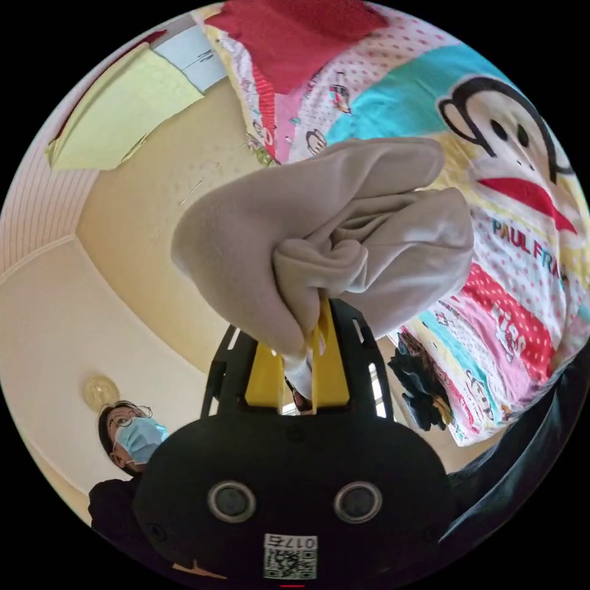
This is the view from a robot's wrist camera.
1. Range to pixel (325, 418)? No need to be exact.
0.05 m
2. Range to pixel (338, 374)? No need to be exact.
0.07 m
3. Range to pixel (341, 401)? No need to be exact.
0.06 m
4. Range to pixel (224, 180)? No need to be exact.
1.20 m
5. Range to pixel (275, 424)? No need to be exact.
0.05 m
